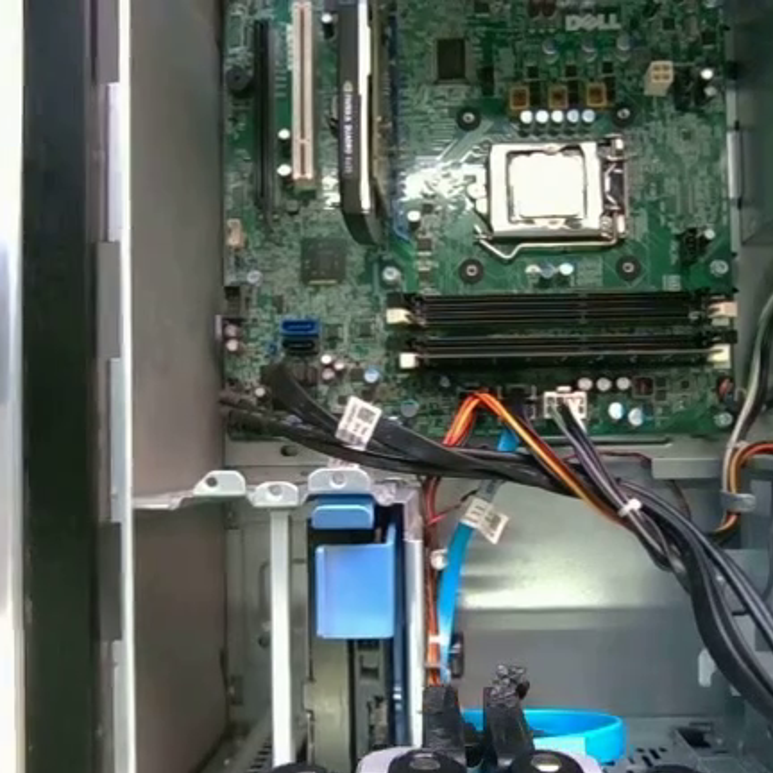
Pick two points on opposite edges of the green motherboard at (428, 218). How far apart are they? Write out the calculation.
Actual size ≈ 24.2 cm
Edges: (228, 218), (729, 218)
Apparent size = 729 - 228 = 501 px
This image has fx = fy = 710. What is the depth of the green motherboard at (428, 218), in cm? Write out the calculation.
Depth = focal length · actual size / apparent size = 710 · 24.2 / 501 = 34.3 cm
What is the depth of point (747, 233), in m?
0.339
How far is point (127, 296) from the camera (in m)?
0.192
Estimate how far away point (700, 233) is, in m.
0.336
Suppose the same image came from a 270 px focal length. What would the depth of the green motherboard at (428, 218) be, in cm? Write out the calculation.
Depth = focal length · actual size / apparent size = 270 · 24.2 / 501 = 13.0 cm
